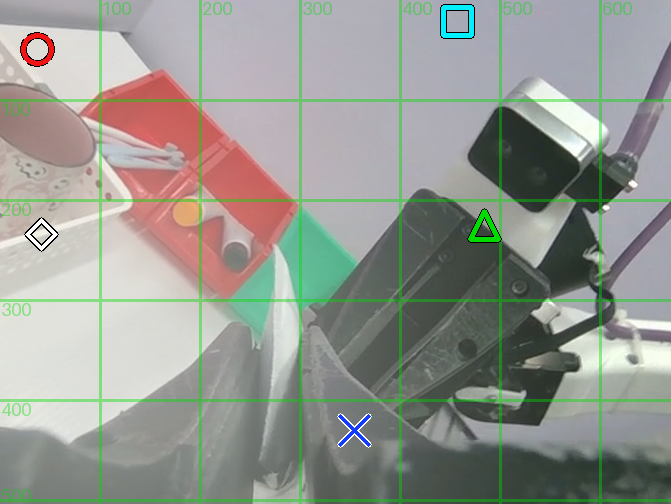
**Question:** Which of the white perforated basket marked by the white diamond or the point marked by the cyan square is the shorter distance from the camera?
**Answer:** white perforated basket marked by the white diamond

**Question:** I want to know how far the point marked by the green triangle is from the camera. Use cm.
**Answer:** 24.7

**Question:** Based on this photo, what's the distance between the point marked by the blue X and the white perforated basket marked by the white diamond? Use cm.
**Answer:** 38.5

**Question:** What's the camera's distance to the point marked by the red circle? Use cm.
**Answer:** 64.5

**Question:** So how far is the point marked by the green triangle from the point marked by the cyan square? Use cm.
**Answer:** 54.8

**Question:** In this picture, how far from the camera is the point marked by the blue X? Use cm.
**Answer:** 7.9

